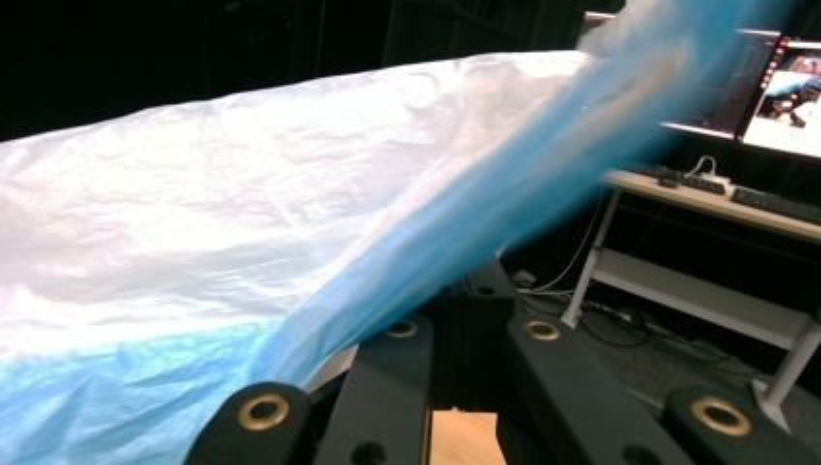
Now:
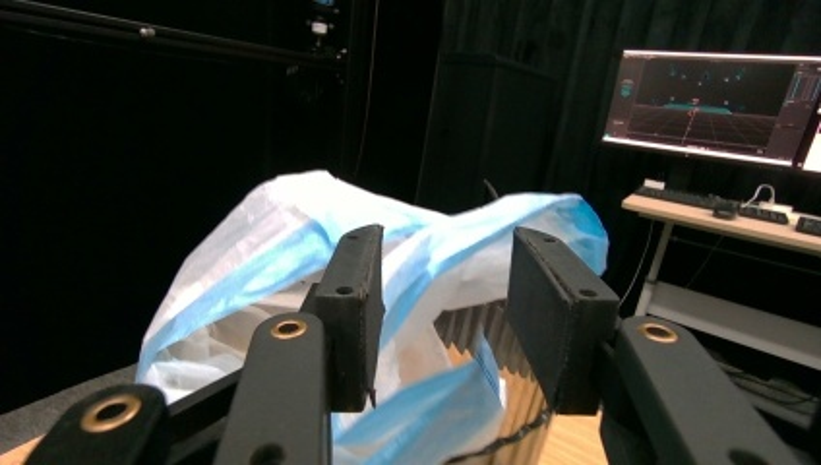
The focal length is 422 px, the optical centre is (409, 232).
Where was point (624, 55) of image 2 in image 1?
[586, 17]
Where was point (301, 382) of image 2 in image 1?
on the gripper
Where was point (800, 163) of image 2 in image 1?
[740, 136]
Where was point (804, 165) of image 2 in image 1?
[744, 138]
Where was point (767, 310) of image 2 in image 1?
[699, 277]
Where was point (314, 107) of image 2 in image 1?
[259, 51]
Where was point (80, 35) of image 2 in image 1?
out of view
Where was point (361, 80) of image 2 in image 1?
[310, 24]
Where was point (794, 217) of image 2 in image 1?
[731, 189]
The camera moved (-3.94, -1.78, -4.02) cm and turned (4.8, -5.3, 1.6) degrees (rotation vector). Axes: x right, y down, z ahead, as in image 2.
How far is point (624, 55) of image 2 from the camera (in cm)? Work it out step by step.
In image 1: (586, 17)
Lens distortion: small
Without the rotation = (586, 17) rotated by (-4.8, 5.3, -1.6) degrees = (620, 46)
Disparity in y = 46 - 55 = -9 px, too small to triangulate
Depth ≈ 158.4 cm
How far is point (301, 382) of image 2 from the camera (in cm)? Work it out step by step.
In image 1: it moves with the camera, so can't triangulate
Depth ≈ 5.6 cm
